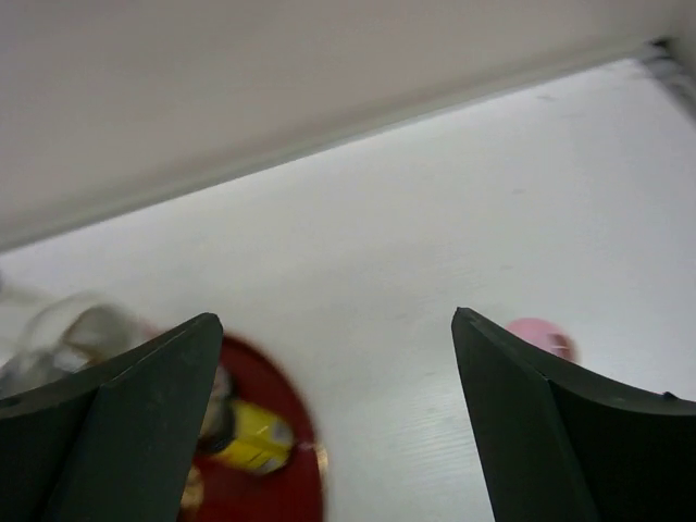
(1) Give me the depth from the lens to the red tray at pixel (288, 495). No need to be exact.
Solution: 0.33 m.
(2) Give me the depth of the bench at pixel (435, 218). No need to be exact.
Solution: 0.44 m.
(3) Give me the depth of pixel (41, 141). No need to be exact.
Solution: 0.47 m.
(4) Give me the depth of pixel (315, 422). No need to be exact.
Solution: 0.36 m.
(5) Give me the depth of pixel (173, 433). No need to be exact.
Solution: 0.11 m.
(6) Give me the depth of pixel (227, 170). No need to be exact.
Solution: 0.55 m.
